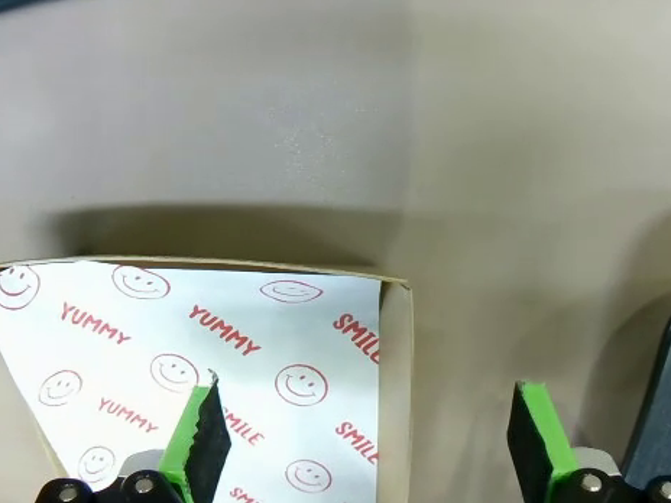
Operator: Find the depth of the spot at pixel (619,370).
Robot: About 15.4 cm
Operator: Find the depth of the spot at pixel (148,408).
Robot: About 18.2 cm
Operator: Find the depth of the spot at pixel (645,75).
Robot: About 12.1 cm
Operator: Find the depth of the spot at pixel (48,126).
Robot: About 15.1 cm
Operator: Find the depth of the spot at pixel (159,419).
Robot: About 18.4 cm
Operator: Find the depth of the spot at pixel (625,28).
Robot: About 11.8 cm
